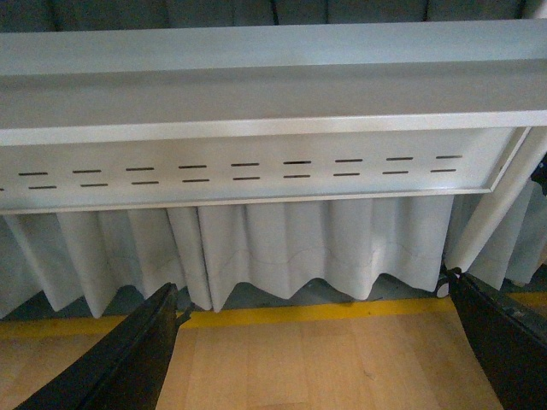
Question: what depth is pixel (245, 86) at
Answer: Around 48.0 cm.

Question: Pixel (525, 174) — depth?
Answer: Roughly 54.3 cm.

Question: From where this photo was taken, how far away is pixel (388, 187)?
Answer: 59.2 cm.

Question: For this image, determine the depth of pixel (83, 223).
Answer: Depth: 67.5 cm.

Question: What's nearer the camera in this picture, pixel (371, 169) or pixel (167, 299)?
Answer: Looks like pixel (167, 299).

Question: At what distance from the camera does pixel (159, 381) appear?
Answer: 8.7 cm, roughly.

